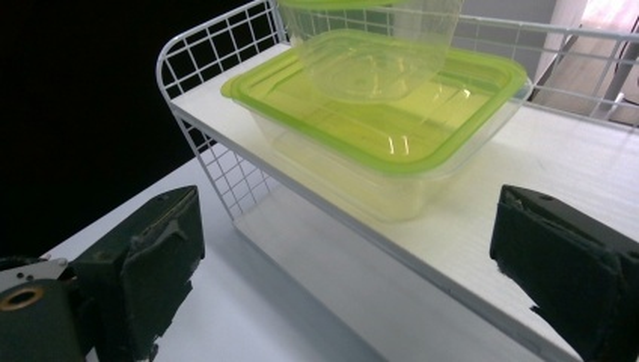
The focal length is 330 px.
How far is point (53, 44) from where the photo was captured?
0.91m

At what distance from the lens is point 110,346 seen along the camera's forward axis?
63mm

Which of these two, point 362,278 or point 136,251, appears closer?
point 136,251

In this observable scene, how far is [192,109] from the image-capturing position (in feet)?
1.01

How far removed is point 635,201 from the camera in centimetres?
15.9

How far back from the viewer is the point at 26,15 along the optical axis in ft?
2.75

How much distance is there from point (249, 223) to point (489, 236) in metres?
0.33

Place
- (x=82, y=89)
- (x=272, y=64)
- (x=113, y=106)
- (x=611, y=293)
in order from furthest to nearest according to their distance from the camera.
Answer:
(x=113, y=106) → (x=82, y=89) → (x=272, y=64) → (x=611, y=293)

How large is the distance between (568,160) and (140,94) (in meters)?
1.25

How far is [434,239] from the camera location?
0.16 metres

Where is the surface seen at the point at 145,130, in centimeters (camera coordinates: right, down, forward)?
(-64.1, -18.5, 120.6)

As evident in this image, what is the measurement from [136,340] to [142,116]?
129.1 centimetres

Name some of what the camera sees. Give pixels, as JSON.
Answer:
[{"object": "white wire rack", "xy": [204, 67]}, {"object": "round green-lidded tub", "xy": [369, 38]}, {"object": "green lid", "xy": [380, 112]}]

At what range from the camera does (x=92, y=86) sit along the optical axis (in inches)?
40.24

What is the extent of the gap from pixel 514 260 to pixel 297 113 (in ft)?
0.43

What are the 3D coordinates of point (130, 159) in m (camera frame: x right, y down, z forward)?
(-0.697, -0.079, 1.206)

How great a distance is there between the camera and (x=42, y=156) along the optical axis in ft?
3.31

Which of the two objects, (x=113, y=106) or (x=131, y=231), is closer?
(x=131, y=231)
